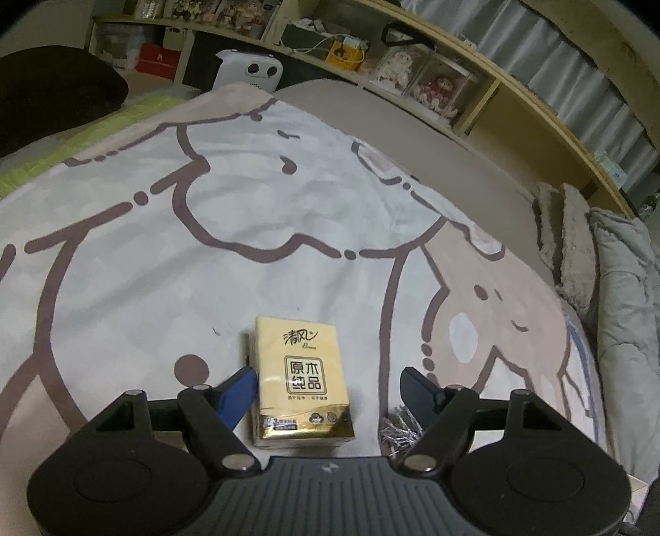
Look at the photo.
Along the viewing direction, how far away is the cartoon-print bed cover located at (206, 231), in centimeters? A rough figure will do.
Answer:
22 centimeters.
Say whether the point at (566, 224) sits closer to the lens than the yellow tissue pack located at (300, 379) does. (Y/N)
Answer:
N.
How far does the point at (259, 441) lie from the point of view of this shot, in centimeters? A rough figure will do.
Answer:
14 centimeters.
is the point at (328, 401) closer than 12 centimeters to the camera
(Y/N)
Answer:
N.
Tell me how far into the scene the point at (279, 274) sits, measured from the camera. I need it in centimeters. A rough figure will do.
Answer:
23 centimeters.
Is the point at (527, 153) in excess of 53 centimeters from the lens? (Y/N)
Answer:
Y.
